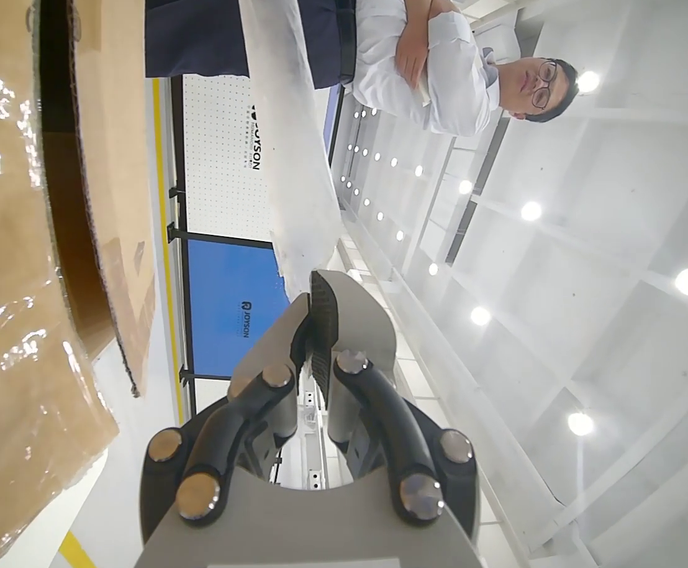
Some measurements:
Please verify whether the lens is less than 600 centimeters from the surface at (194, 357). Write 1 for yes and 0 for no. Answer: 1
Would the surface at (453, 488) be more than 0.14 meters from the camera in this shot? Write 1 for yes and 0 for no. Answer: 0
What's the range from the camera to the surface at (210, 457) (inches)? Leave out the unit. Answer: 2.4
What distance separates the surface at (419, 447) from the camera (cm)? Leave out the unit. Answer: 6.6
